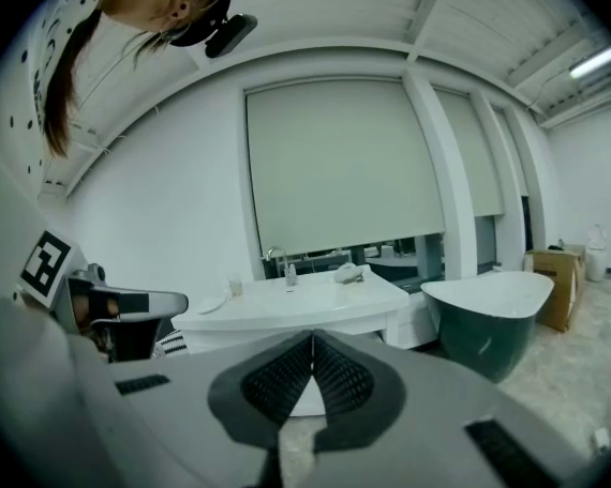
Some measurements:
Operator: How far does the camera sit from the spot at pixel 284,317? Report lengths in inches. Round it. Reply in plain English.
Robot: Along the camera's viewing axis, the spot at pixel 284,317 is 21 inches out.
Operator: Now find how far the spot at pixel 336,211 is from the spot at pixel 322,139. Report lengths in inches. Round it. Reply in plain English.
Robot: The real-world distance between the spot at pixel 322,139 and the spot at pixel 336,211 is approximately 24 inches.
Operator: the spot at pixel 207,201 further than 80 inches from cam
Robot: no
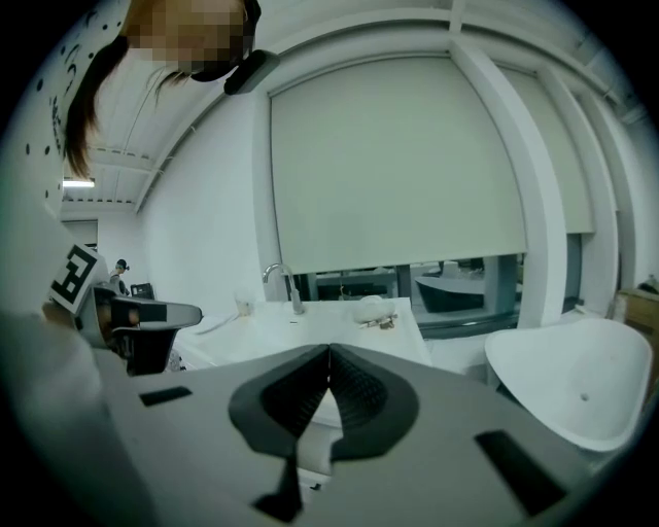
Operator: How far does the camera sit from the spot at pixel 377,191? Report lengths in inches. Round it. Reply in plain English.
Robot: Along the camera's viewing axis, the spot at pixel 377,191 is 31 inches out.
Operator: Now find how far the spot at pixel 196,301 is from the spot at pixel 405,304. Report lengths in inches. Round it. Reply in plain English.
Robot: The real-world distance between the spot at pixel 405,304 and the spot at pixel 196,301 is approximately 66 inches.
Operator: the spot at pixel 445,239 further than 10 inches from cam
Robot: yes
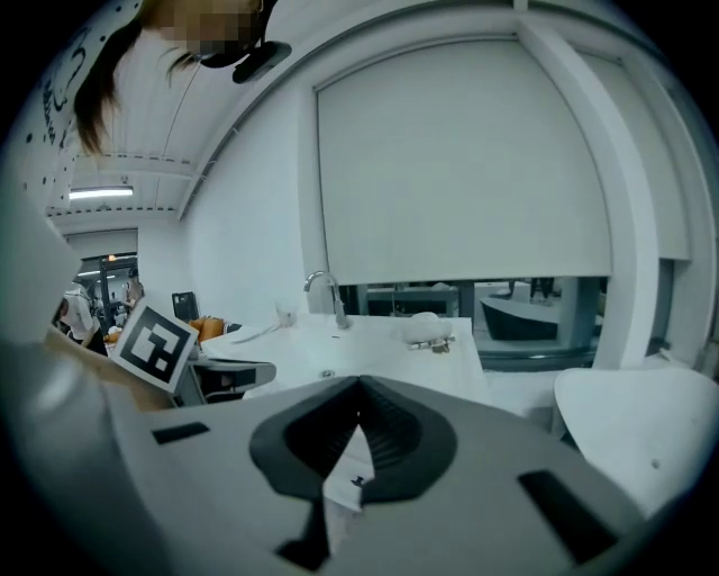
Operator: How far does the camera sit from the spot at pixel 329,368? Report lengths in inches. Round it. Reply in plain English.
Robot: Along the camera's viewing axis, the spot at pixel 329,368 is 19 inches out.
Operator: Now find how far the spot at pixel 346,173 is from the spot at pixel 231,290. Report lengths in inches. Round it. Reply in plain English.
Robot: The real-world distance between the spot at pixel 231,290 and the spot at pixel 346,173 is approximately 55 inches.
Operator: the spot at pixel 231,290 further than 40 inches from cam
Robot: yes
